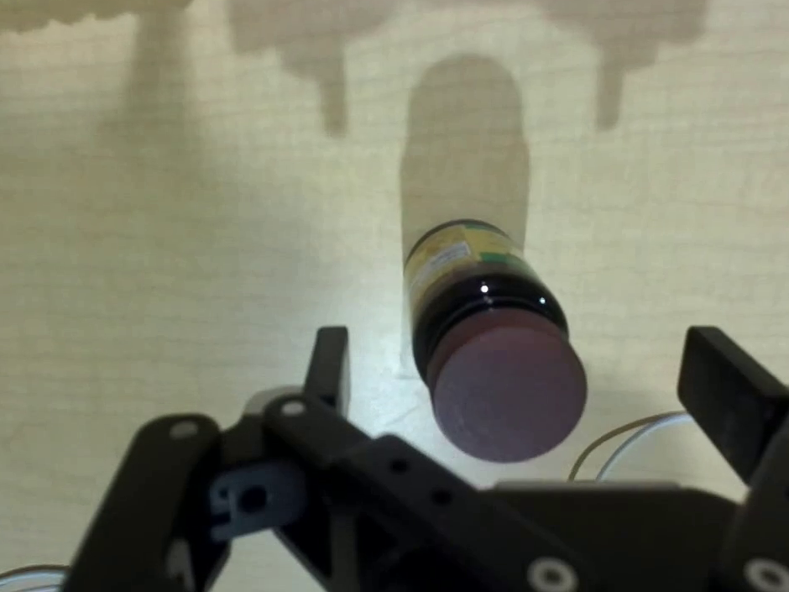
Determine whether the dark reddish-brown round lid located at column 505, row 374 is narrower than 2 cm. no
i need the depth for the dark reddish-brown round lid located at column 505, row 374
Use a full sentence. Relative to the camera, the dark reddish-brown round lid located at column 505, row 374 sits at a depth of 15.6 cm.
